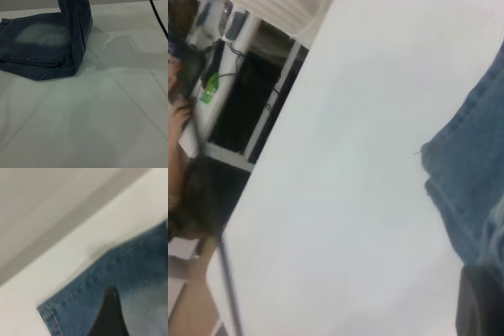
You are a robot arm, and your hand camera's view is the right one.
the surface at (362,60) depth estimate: 627 mm
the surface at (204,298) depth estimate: 2857 mm
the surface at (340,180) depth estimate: 572 mm
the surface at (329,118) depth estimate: 645 mm
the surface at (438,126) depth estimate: 462 mm
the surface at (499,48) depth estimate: 425 mm
